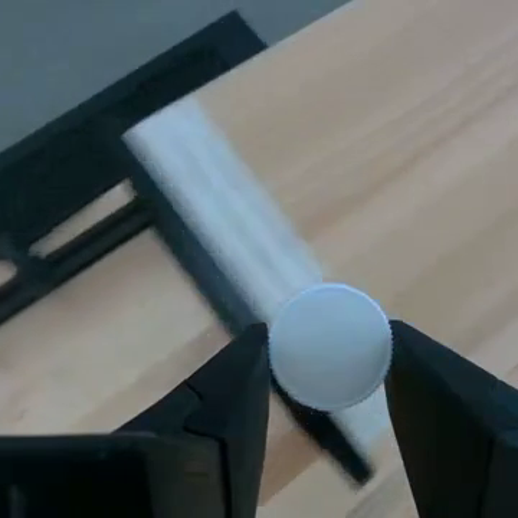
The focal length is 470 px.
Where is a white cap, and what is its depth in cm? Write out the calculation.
Position in the image: (328, 325)
Opposite edges: (330, 284), (330, 410)
Size in pixels = 410 - 284 = 126 px
Actual size ≈ 2.7 cm
Depth = focal length · actual size / size in pixels = 470 · 2.7 / 126 = 10.1 cm
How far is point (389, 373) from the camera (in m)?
0.097
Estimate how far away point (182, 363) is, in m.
0.364
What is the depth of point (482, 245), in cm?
24.8
